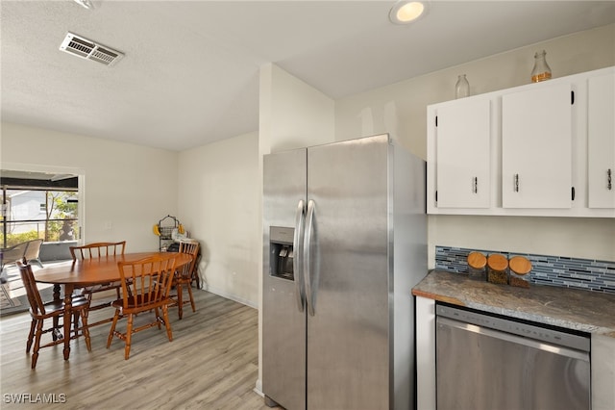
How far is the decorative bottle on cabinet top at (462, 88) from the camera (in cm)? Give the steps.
Edge pixels: (462, 74), (462, 98)
Physical size ≈ 17.0 cm
Size in pixels = 98 - 74 = 24 px
Focal length ≈ 260 px
Depth = focal length × physical size / size in pixels = 260 × 17.0 / 24 = 184.2 cm
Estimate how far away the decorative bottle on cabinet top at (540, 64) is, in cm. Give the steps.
Edge pixels: (541, 50), (541, 81)
Physical size ≈ 19.0 cm
Size in pixels = 81 - 50 = 31 px
Depth = focal length × physical size / size in pixels = 260 × 19.0 / 31 = 159.4 cm
